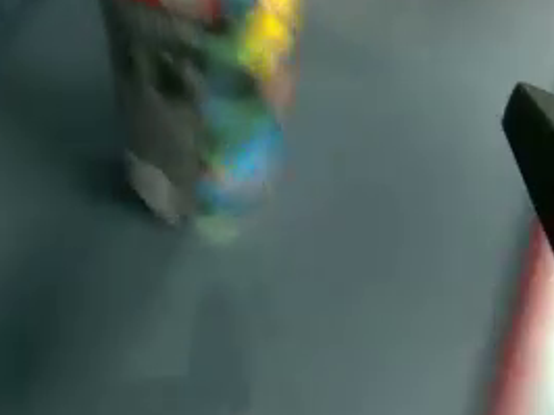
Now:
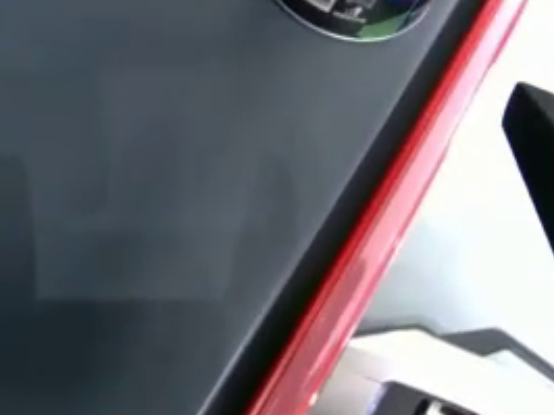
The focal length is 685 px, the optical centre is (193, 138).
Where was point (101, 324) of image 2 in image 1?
out of view
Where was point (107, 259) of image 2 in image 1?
out of view
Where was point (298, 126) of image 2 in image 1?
out of view
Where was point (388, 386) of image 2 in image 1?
out of view
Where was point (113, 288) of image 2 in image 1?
out of view
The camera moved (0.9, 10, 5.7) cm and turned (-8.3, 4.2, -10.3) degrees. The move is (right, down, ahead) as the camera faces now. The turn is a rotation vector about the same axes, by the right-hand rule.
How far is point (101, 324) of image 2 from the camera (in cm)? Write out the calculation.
In image 1: out of view, so can't triangulate
Estimated depth ≈ 18.6 cm
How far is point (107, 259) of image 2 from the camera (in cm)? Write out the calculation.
In image 1: out of view, so can't triangulate
Estimated depth ≈ 19.4 cm
